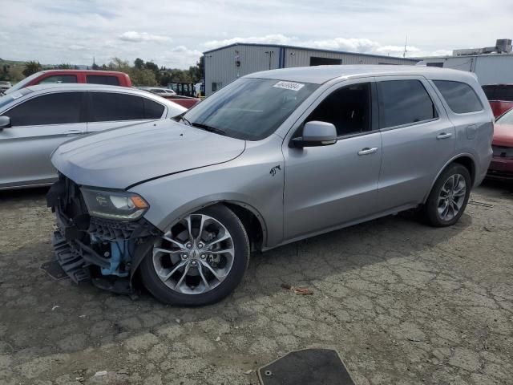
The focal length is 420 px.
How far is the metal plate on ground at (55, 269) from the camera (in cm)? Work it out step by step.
Endpoints: (45, 262), (66, 278)
Actual size ≈ 22.7 cm
Size in pixels = √((66 − 45)² + (278 − 262)²) = 26 px
Depth = focal length × actual size / size in pixels = 420 × 22.7 / 26 = 366.7 cm
